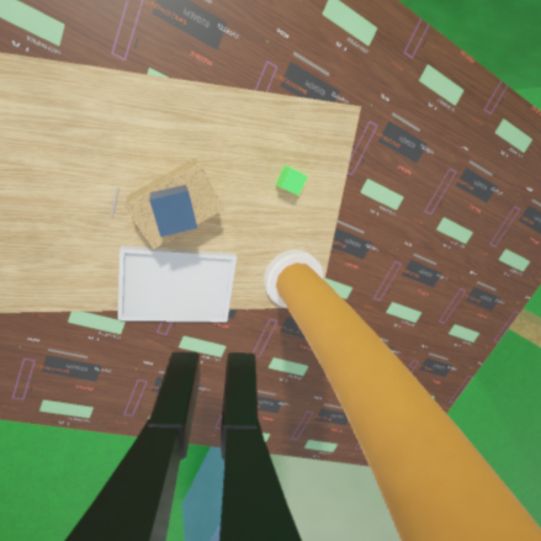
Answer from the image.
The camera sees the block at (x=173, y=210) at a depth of 34.5 cm.
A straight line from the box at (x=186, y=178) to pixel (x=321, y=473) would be 194.7 cm long.
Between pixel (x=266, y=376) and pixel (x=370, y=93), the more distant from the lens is pixel (x=266, y=376).
